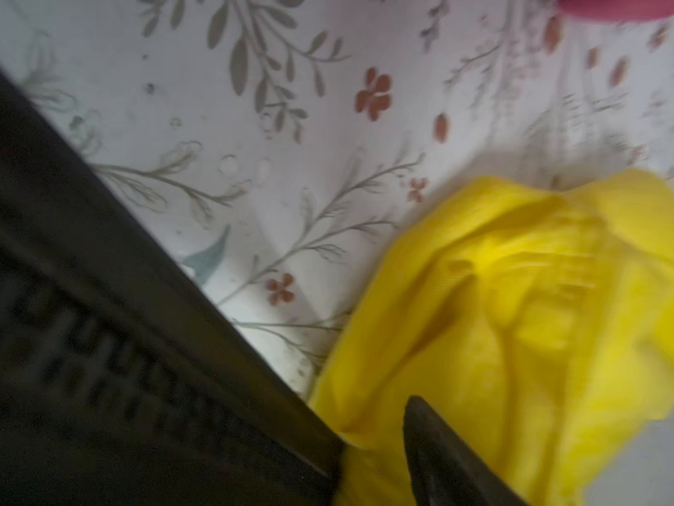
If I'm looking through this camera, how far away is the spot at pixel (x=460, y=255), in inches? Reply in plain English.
The distance from the camera to the spot at pixel (x=460, y=255) is 4.8in.
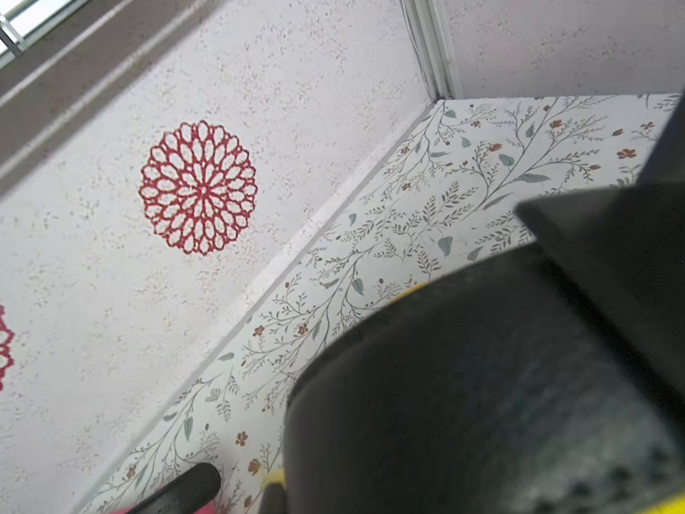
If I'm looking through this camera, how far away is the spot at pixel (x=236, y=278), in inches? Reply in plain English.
The distance from the camera to the spot at pixel (x=236, y=278) is 22.9in.
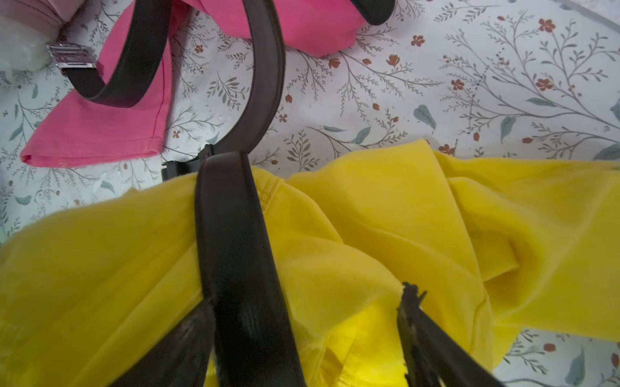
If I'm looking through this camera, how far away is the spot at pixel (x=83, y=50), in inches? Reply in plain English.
The distance from the camera to the spot at pixel (x=83, y=50) is 13.2in.
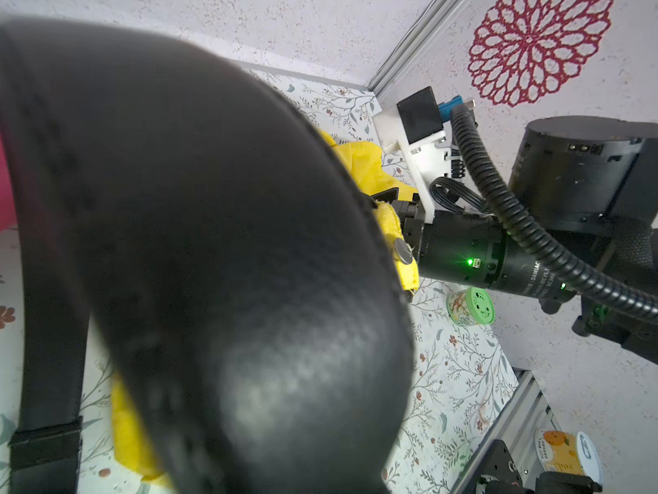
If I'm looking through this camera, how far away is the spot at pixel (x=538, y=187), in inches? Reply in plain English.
The distance from the camera to the spot at pixel (x=538, y=187) is 6.6in.
